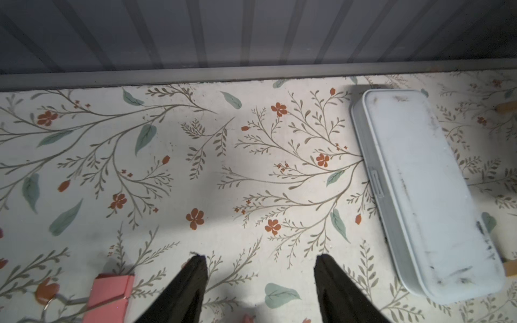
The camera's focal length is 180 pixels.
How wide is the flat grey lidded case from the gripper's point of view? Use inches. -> 3.6 inches.
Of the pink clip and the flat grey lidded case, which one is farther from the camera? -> The flat grey lidded case.
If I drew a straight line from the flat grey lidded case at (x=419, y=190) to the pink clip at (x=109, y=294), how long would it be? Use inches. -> 10.9 inches.
